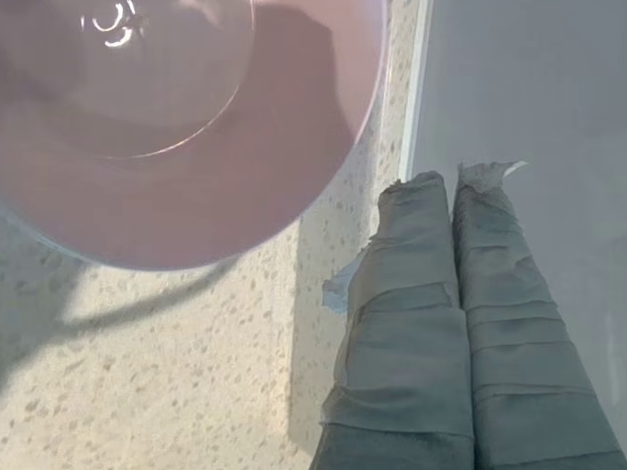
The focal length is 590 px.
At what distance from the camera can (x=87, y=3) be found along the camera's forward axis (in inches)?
7.36

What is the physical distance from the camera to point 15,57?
18.1 cm

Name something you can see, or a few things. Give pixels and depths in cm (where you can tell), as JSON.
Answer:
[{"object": "pale pink bowl", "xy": [139, 74]}, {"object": "counter", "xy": [29, 377], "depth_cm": 21.4}]

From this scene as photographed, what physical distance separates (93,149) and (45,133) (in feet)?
0.045

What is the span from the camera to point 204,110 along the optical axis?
0.210 m

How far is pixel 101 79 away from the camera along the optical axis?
194mm

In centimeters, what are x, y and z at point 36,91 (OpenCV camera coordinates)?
(-8.2, -4.3, 18.6)

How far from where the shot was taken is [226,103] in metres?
0.213

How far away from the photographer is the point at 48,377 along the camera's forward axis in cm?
21.8

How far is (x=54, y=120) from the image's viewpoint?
0.625ft

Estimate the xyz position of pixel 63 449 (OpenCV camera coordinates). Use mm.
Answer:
(-91, 79, 231)

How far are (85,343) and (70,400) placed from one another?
0.022 metres

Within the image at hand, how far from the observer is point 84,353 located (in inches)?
8.85
